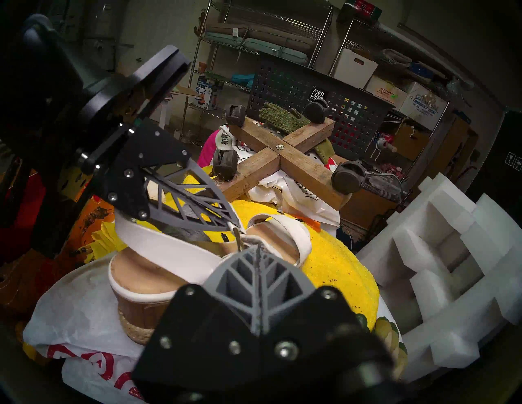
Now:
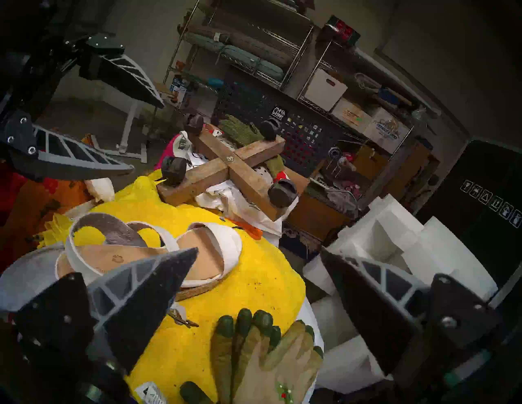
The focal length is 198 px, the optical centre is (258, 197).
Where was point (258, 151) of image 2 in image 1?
[308, 136]
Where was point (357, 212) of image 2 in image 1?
[402, 196]
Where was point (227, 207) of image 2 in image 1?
[282, 200]
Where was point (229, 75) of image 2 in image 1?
[261, 62]
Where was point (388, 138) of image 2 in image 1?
[426, 113]
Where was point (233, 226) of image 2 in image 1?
[295, 218]
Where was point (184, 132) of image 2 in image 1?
[223, 127]
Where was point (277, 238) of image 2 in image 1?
[334, 229]
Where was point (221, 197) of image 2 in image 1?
[275, 189]
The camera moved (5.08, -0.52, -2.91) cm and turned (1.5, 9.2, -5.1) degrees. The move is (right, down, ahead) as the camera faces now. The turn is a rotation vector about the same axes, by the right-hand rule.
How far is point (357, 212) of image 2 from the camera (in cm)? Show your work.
Same point in image 1: (402, 196)
Lens distortion: too large to triangulate
Depth by eye ≈ 180.6 cm
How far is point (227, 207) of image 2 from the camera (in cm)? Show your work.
Same point in image 1: (282, 200)
Lens distortion: small
With the camera's turn undone = (282, 200) rotated by (-1.5, -9.2, 5.1) degrees = (250, 206)
Disparity in x = 250 − 227 = 23 px
Pixels from centre = 250 − 258 = -8 px
Depth = (focal length × move right − pixels from centre × move ahead) ÷ disparity = (198 × 5.08 − (-8) × (-2.91)) ÷ 23 = (1005.84 − 23.28) ÷ 23 = 982.56 ÷ 23 = 42.7 cm
